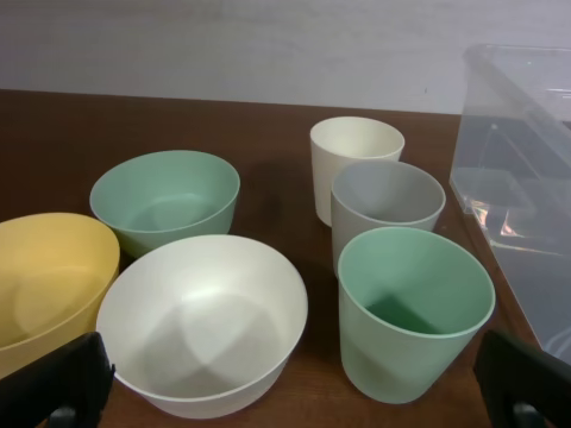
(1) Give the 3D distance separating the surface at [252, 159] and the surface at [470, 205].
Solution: 241mm
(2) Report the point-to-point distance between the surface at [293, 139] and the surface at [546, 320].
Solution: 342mm
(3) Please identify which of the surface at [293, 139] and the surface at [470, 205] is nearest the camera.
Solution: The surface at [470, 205]
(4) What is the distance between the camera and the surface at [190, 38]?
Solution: 552mm
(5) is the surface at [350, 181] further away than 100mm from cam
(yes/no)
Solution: Yes
